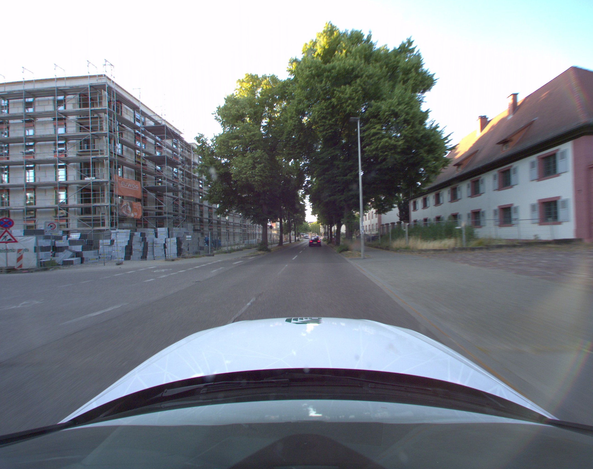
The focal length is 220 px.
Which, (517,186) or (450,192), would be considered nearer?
(517,186)

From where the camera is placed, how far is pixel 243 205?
23.4 metres

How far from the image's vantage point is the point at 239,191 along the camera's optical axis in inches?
892

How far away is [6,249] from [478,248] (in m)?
26.6

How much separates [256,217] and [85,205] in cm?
1440

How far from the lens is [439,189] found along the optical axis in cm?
2693

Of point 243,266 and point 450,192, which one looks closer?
point 243,266

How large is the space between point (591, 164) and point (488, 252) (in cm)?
737

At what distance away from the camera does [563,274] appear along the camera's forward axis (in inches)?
246

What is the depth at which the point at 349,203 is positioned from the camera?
59.4ft

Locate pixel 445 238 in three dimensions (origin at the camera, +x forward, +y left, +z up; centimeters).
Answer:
(1557, -1018, -34)

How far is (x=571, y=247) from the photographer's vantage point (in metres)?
11.7

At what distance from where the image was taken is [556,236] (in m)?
14.0

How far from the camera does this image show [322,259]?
13985 mm

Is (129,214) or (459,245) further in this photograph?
(129,214)

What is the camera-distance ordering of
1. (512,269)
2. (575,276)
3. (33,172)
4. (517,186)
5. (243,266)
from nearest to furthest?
(575,276)
(512,269)
(243,266)
(517,186)
(33,172)

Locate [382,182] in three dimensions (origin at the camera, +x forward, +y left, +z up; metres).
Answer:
(17.69, -6.55, 3.99)

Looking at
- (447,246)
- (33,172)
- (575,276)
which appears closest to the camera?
(575,276)

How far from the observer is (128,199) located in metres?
22.2

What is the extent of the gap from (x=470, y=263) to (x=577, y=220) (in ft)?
33.1

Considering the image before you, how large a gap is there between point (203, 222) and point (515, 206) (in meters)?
38.1

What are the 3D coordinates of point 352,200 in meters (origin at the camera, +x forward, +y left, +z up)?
(17.65, -4.15, 2.59)

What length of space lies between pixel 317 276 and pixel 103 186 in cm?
2262
